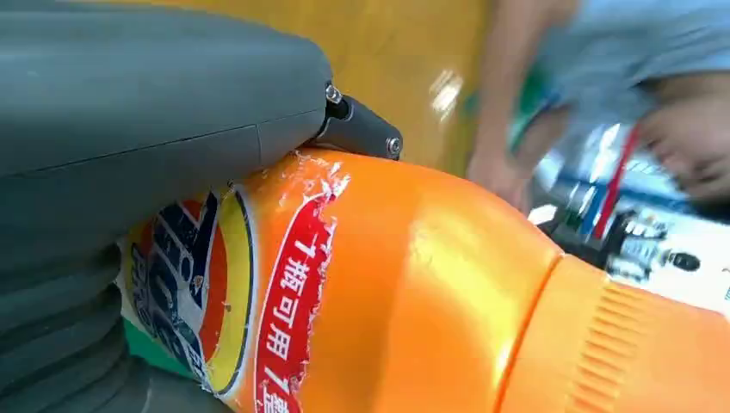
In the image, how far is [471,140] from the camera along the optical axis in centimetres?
66.5

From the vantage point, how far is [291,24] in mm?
311

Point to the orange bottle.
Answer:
(414, 301)

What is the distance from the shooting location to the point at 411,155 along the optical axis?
0.522 m

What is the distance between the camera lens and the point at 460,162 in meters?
0.660
